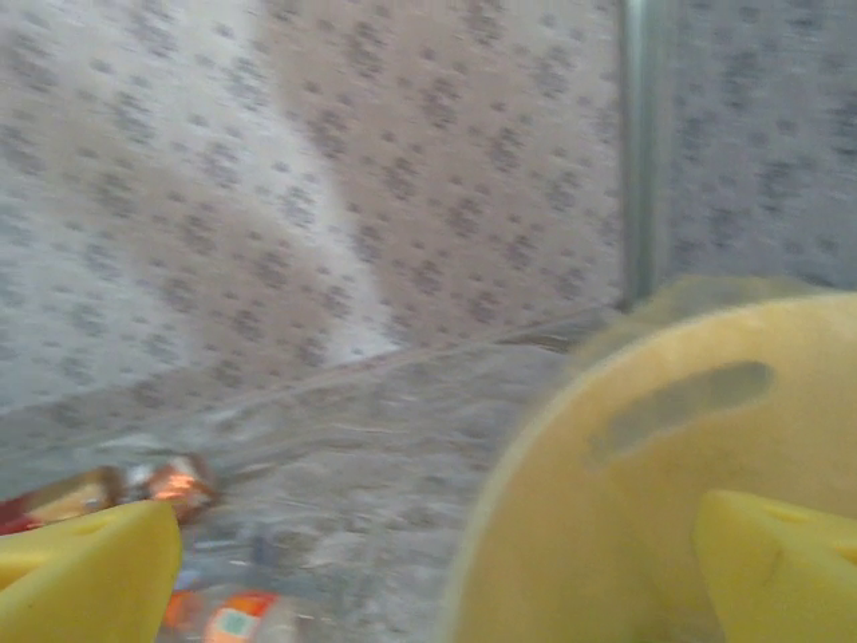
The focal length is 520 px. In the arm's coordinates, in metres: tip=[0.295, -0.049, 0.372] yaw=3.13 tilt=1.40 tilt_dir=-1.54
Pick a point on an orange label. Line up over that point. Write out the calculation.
Orange label: at (233, 623)
Where the gripper would land: below the image
Offset right in the image: about -0.226 m
Offset up in the image: about 0.136 m
Image right, in the arm's axes = (cos(yaw), sin(yaw)) = (cos(3.13), sin(3.13)) = (-1.000, 0.012)
Image up, in the arm's axes = (-sin(yaw), cos(yaw)) = (-0.012, -1.000)
Move = offset right * image right + offset up * image up = -0.226 * (-1.000, 0.012) + 0.136 * (-0.012, -1.000) = (0.224, -0.139) m
Target = tip + move = (0.295, -0.049) + (0.224, -0.139) = (0.519, -0.188) m
Length of the move = sqrt(0.224^2 + (-0.139)^2) = 0.264 m
Already lined up (within 0.02 m)? 0.264 >= 0.02, so no
